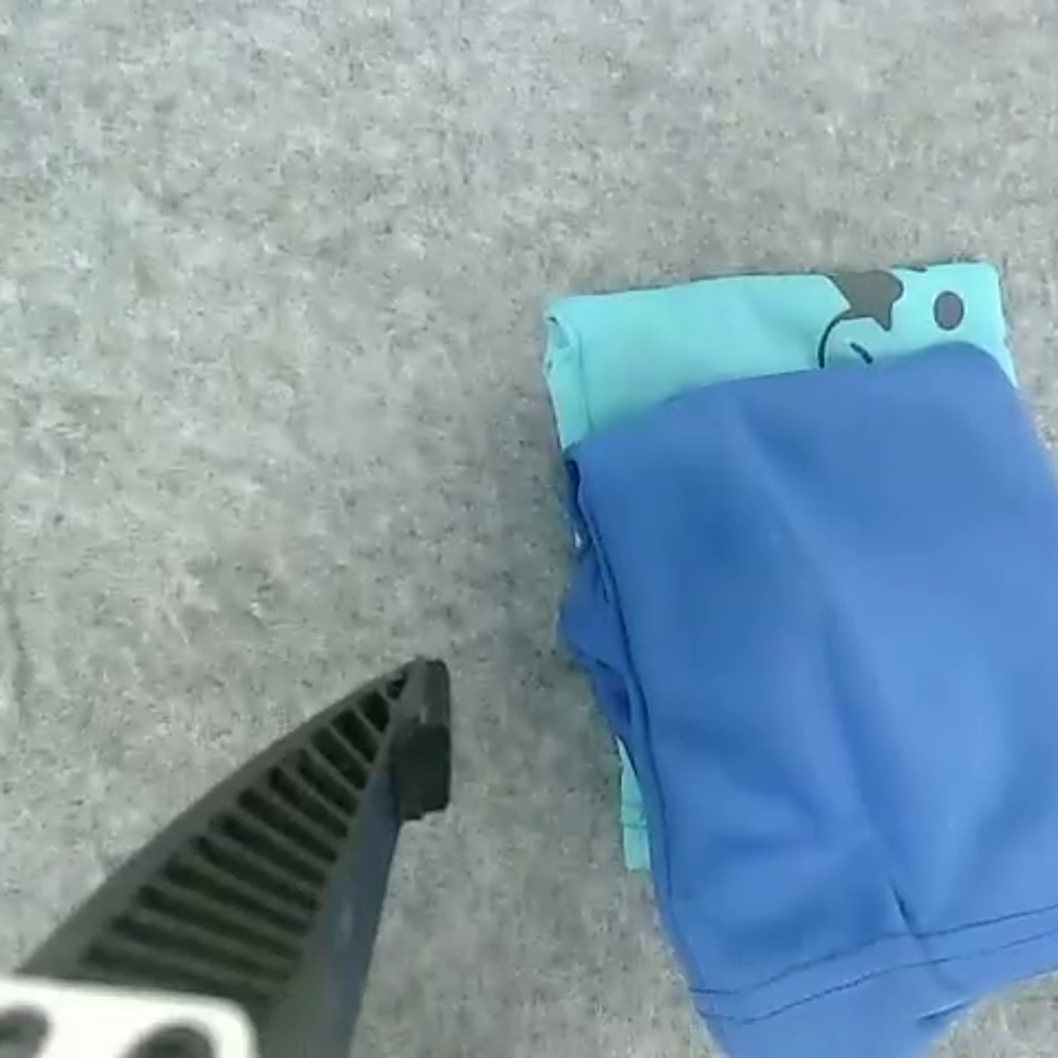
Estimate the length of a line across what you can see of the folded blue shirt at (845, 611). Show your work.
Actual size ≈ 15.9 cm
Opposite edges: (765, 380), (979, 996)
Size in pixels = sqrt((979 - 765)^2 + (996 - 380)^2) = 652 px
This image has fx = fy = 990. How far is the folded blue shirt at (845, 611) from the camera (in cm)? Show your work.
Distance = focal length * actual size / size in pixels = 990 * 15.9 / 652 = 24.1 cm
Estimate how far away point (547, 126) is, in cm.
29.9
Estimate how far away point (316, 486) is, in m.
0.272
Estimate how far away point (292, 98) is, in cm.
28.3
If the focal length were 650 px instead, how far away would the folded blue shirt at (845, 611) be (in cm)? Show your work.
Distance = focal length * actual size / size in pixels = 650 * 15.9 / 652 = 15.9 cm
